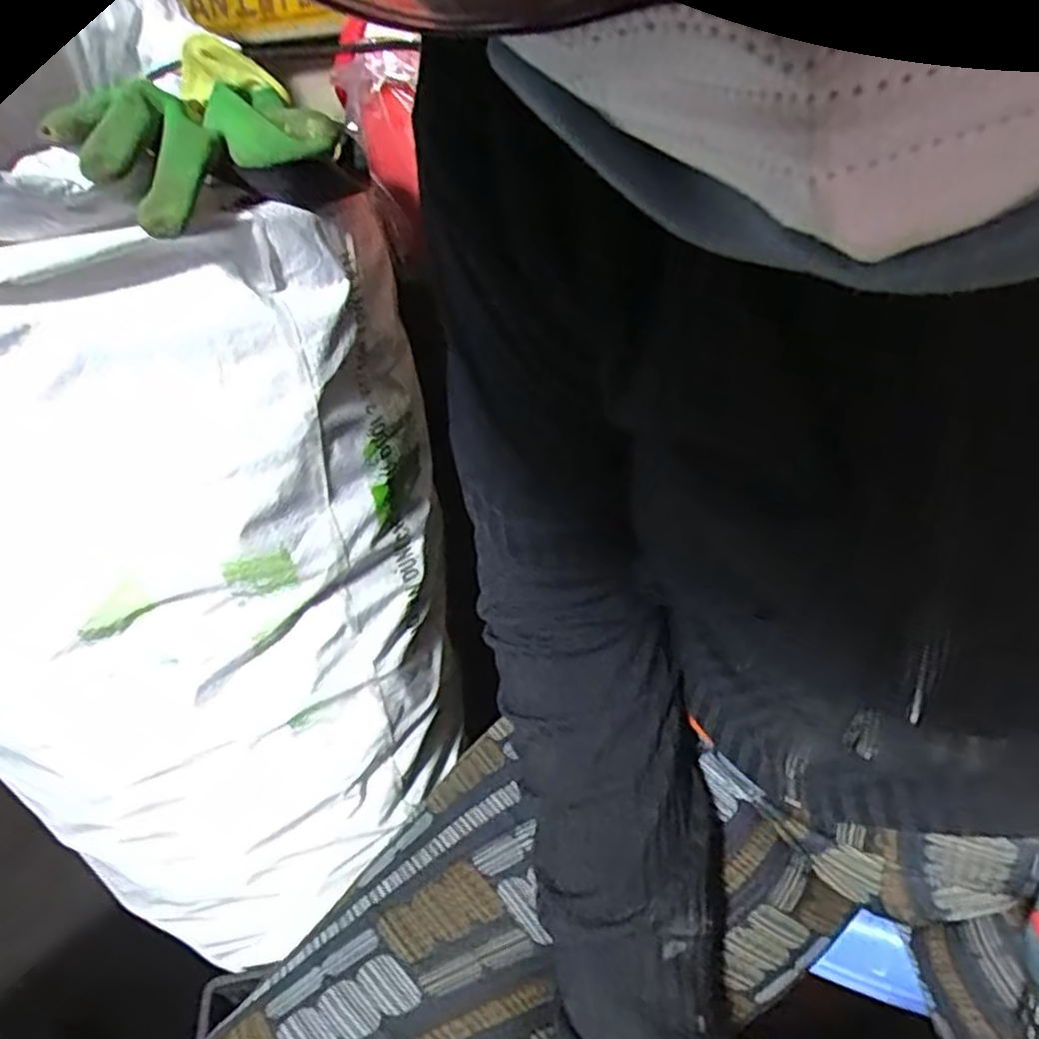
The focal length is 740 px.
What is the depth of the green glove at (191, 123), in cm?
40.4
